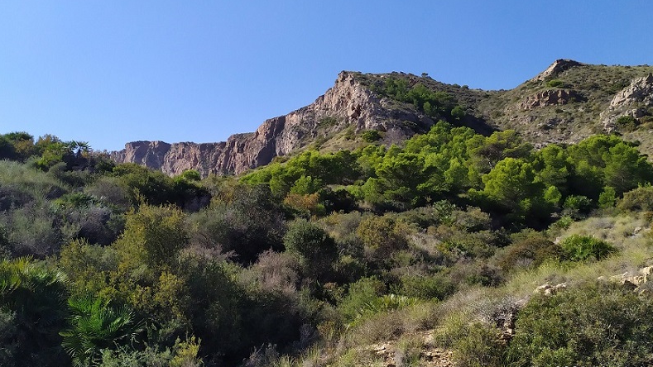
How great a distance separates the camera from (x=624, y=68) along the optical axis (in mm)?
62815

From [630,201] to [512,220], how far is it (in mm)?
6079

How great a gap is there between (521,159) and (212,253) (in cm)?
2624

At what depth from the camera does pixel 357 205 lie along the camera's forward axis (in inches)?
946

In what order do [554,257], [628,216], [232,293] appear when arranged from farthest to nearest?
[628,216]
[554,257]
[232,293]

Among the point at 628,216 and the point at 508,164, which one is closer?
the point at 628,216

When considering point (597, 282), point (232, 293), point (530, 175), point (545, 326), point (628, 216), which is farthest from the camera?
point (530, 175)

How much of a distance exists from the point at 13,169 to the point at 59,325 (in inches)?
529

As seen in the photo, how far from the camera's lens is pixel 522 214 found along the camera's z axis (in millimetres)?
22875

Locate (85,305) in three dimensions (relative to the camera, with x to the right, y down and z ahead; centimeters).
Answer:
(-378, 192, 562)

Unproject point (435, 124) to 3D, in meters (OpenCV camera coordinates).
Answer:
(15.63, -8.48, 52.65)

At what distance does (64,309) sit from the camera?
18.9 ft

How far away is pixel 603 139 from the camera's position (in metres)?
29.0

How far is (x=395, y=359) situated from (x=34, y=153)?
81.2 feet

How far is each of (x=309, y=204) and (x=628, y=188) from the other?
21.8 metres

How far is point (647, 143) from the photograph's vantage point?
1386 inches

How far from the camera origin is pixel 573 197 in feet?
78.9

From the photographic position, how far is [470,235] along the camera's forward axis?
16.1 meters

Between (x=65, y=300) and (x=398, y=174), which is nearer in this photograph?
(x=65, y=300)

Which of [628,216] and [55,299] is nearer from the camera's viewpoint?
[55,299]

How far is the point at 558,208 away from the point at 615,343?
23406mm

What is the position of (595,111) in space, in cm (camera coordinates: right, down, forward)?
(3462, -932, 4780)

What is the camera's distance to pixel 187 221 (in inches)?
459
